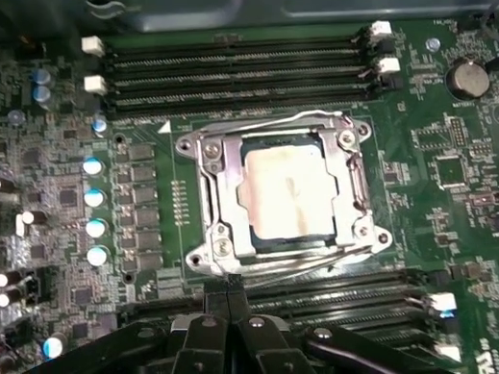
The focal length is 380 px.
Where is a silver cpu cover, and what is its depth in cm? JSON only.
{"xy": [283, 184], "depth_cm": 18.4}
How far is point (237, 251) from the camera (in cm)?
17.8
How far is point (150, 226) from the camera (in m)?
0.179
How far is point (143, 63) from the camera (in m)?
0.198
